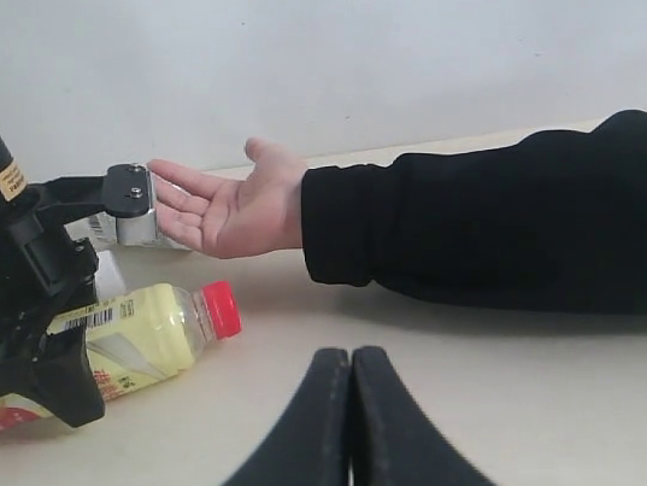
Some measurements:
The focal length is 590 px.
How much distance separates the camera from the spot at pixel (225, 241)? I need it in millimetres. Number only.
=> 363
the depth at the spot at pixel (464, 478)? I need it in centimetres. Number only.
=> 7.3
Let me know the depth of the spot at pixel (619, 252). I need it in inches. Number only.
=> 11.4
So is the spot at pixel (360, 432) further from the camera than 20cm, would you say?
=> No
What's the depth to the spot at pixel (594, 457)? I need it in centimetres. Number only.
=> 25.5
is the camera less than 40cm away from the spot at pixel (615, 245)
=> Yes
